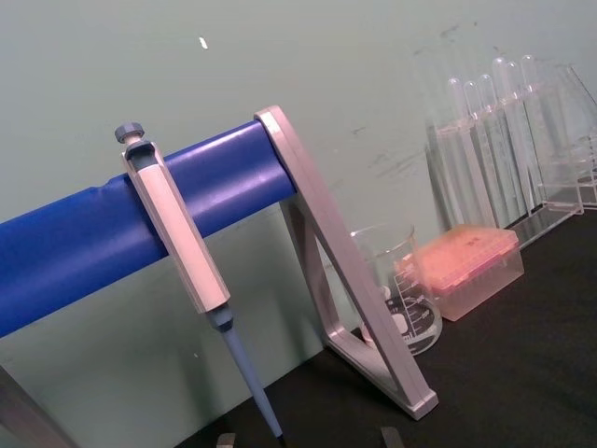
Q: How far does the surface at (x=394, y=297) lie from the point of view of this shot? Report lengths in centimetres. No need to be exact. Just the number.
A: 40
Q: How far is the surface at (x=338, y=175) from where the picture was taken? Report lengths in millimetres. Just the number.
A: 490
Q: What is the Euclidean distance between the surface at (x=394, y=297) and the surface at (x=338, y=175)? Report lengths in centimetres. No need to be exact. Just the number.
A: 18
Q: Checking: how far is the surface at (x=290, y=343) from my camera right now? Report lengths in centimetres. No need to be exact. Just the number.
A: 48
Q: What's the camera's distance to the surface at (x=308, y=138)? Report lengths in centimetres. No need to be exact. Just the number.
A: 47
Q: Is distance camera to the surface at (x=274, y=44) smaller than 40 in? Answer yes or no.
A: Yes
